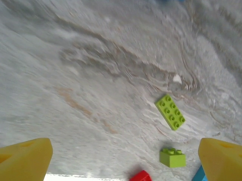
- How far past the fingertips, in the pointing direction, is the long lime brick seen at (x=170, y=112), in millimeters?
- ~164mm
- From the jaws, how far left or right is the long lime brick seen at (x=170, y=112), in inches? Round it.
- Right 3in
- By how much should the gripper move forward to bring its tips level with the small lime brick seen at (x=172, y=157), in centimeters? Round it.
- ~10cm
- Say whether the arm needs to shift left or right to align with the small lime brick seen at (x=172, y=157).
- Right
